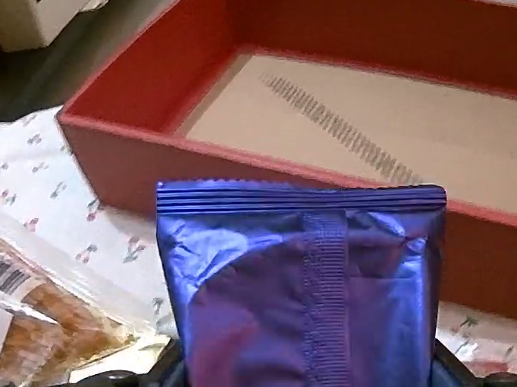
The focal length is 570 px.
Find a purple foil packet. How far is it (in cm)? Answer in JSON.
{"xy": [306, 351], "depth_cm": 11.8}
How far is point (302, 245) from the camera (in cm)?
12.7
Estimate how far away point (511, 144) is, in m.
0.333
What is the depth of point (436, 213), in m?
0.134
